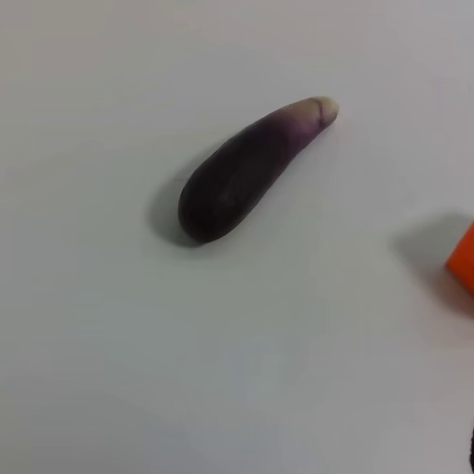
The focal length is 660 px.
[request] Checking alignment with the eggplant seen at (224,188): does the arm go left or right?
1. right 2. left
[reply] 1.
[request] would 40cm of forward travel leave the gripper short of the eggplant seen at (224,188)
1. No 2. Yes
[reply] 1.
